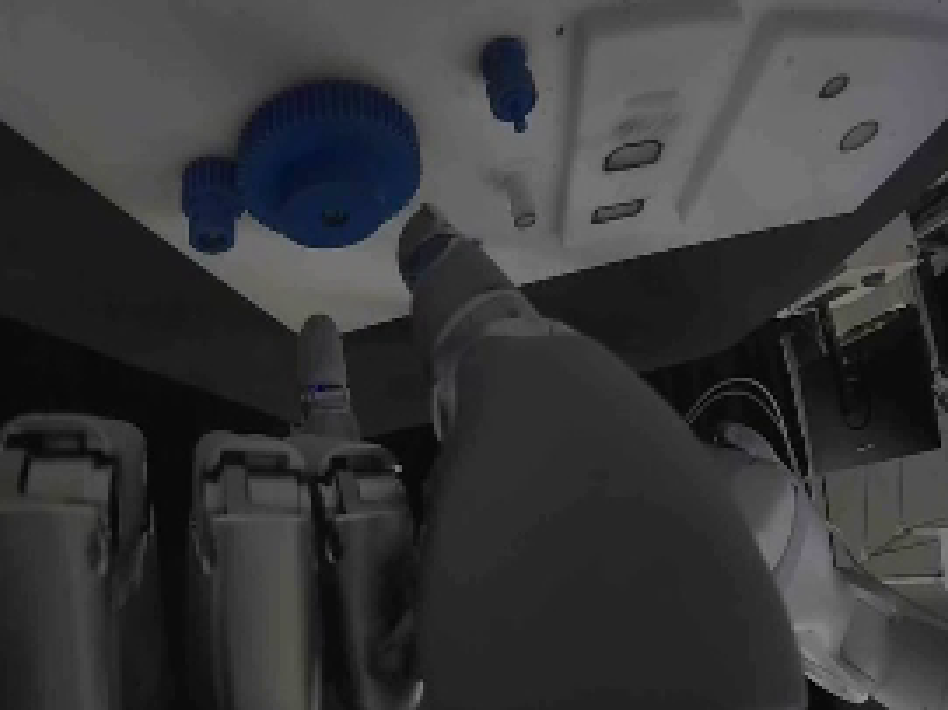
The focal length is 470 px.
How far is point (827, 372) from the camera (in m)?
1.258
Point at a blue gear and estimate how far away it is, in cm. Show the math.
Pixel: (330, 166)
Edges: (312, 80), (340, 246)
Size in the image = √((340 - 312)² + (246 - 80)²) = 168 px
Real size ≈ 4.7 cm
Distance = focal length × real size / size in the image = 470 × 4.7 / 168 = 13.1 cm
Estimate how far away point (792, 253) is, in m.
0.294
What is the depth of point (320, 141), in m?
0.125
